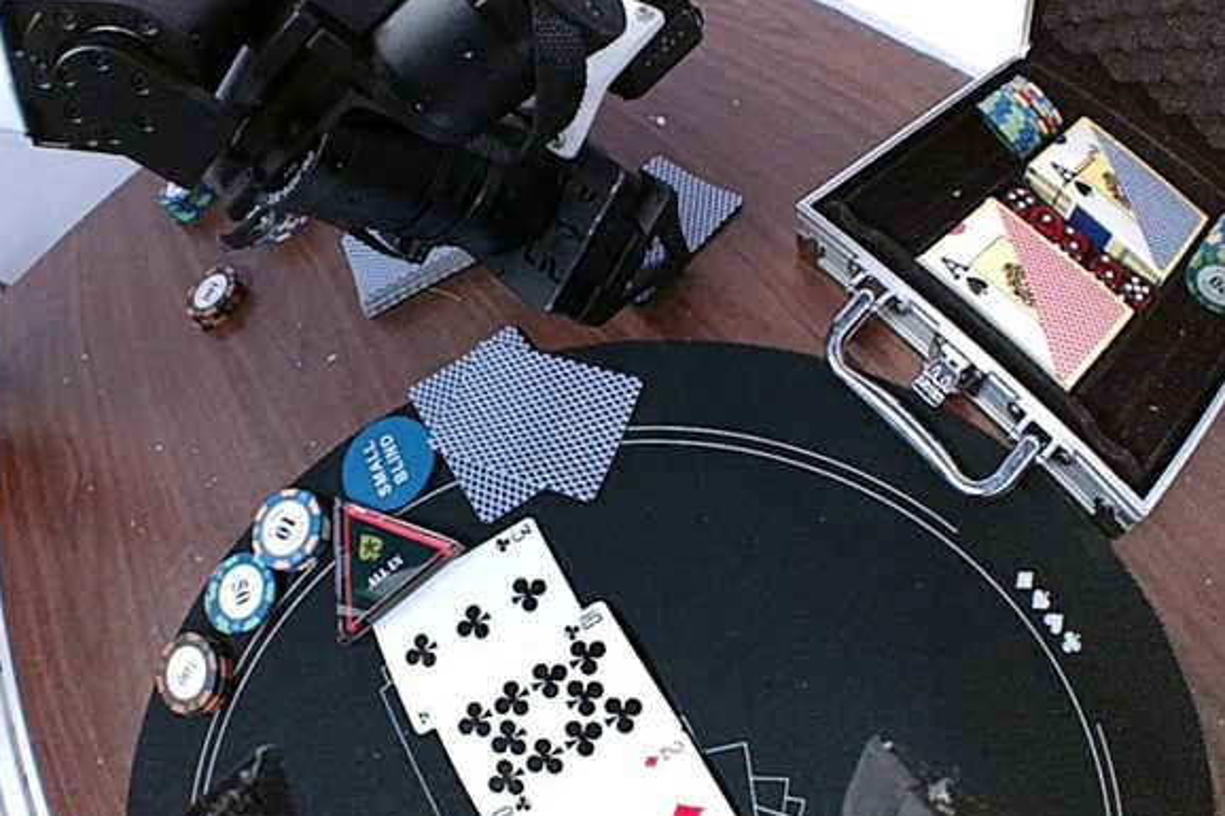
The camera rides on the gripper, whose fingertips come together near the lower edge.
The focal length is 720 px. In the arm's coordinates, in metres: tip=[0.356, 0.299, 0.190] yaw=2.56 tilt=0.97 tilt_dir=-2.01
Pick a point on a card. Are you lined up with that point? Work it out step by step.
Card: pixel (496, 600)
Where the gripper would land if lowered straight down: (675, 801)
Offset right in the picture ≈ -0.069 m
Offset up in the picture ≈ 0.083 m
Picture right, in the arm's axes = (cos(yaw), sin(yaw)) = (cos(2.56), sin(2.56)) = (-0.836, 0.549)
Picture up, in the arm's axes = (-sin(yaw), cos(yaw)) = (-0.549, -0.836)
Move = offset right × picture right + offset up × picture up = -0.069 × (-0.836, 0.549) + 0.083 × (-0.549, -0.836) = (0.012, -0.107) m
Goal = tip + move = (0.356, 0.299) + (0.012, -0.107) = (0.368, 0.192) m
Length of the move = √(0.012² + (-0.107)²) = 0.108 m
Lined up (within 0.02 m)? 0.108 ≥ 0.02, so no
